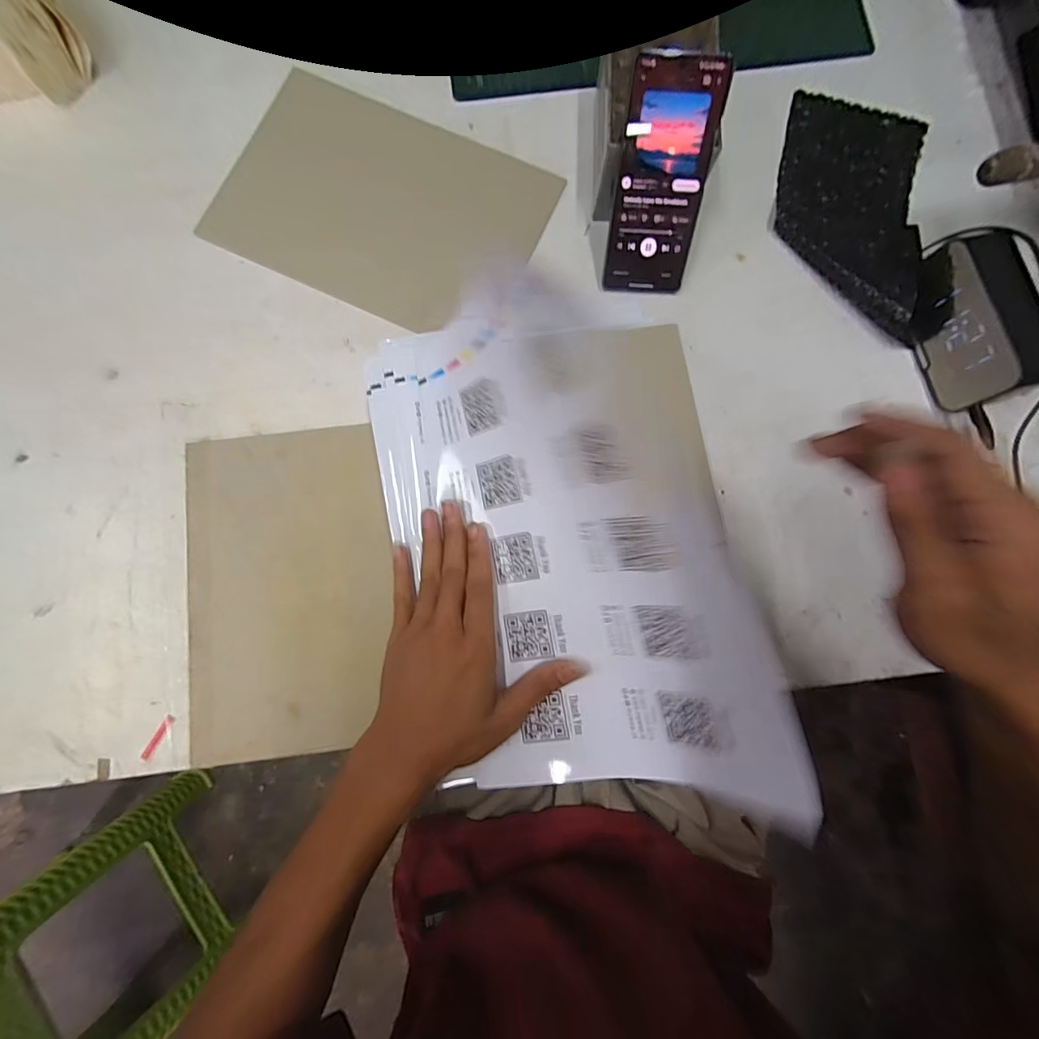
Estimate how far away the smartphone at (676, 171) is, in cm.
39.3
